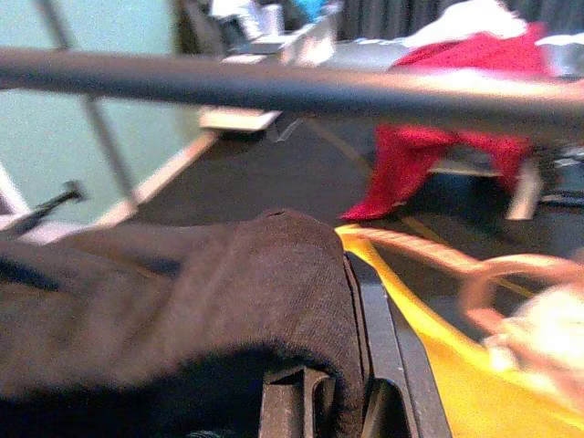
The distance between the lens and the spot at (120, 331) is 3.9 inches.
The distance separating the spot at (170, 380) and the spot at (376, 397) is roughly 1.8 inches.
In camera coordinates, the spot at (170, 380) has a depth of 3.2 inches.
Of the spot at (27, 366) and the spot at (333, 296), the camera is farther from the spot at (27, 366).
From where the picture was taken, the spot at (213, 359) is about 2.9 inches away.
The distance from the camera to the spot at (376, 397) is 2.6 inches.
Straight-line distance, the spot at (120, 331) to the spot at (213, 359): 1.7 inches.
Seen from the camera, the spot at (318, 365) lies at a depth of 2.5 inches.
